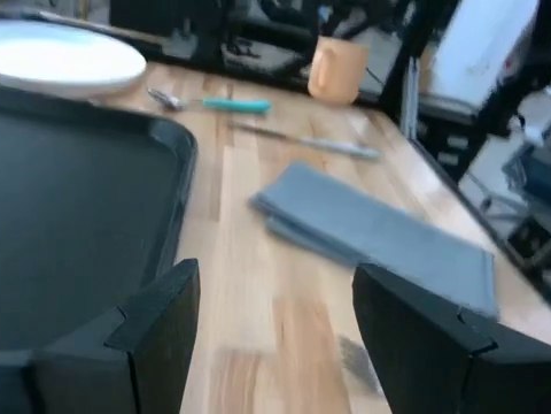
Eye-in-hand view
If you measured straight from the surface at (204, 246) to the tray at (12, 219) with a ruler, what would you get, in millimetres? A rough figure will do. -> approximately 130 millimetres
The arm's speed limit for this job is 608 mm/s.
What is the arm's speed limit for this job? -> 608 mm/s
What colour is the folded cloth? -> Grey-blue
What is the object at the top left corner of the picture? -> A white plate
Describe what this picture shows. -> A robot gripper's two black fingers are over a wooden table with a dark tray, a white plate, a folded cloth, an orange mug and some utensils.
